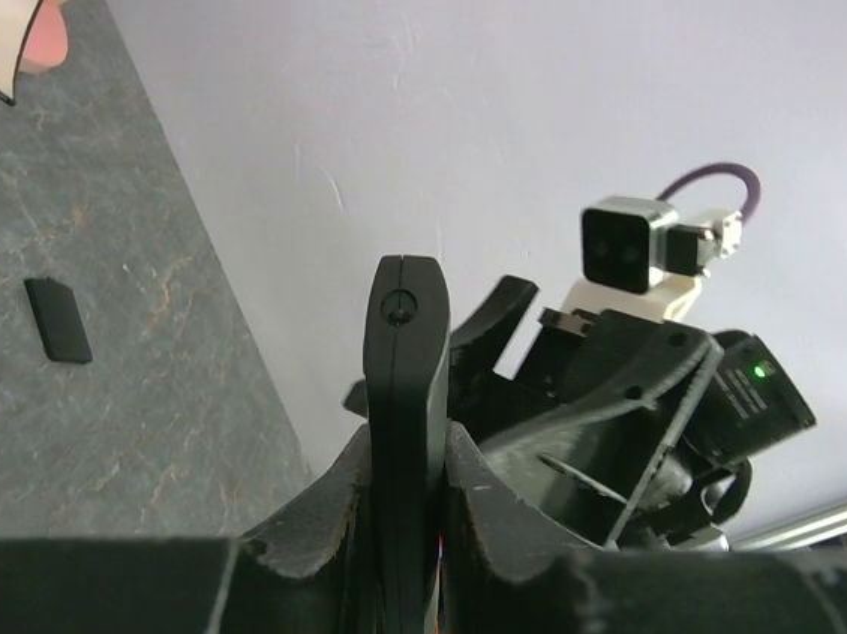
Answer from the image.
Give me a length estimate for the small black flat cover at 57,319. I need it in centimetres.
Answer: 6.0 cm.
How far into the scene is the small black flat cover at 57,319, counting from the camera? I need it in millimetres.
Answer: 385 mm.
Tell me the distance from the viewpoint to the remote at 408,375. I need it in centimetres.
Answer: 8.7 cm.
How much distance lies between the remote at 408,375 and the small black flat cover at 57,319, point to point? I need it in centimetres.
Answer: 38.2 cm.
